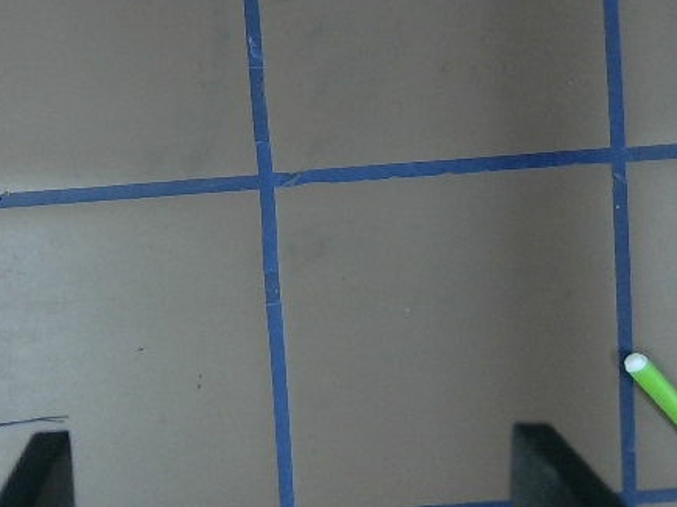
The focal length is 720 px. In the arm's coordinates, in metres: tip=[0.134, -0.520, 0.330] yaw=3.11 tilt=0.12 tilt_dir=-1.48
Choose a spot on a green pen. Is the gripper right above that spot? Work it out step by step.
Green pen: at (640, 366)
Where the gripper would land: (260, 269)
Error right in the picture ≈ 0.253 m
Error up in the picture ≈ -0.069 m
Picture right, in the arm's axes = (cos(yaw), sin(yaw)) = (cos(3.11), sin(3.11)) = (-1.000, 0.032)
Picture up, in the arm's axes = (-sin(yaw), cos(yaw)) = (-0.032, -1.000)
Move = error right × picture right + error up × picture up = 0.253 × (-1.000, 0.032) + (-0.069) × (-0.032, -1.000) = (-0.251, 0.077) m
Target = tip + move = (0.134, -0.520) + (-0.251, 0.077) = (-0.117, -0.443) m
Distance to move = √((-0.251)² + 0.077²) = 0.263 m
Lined up (within 0.02 m)? 0.263 ≥ 0.02, so no
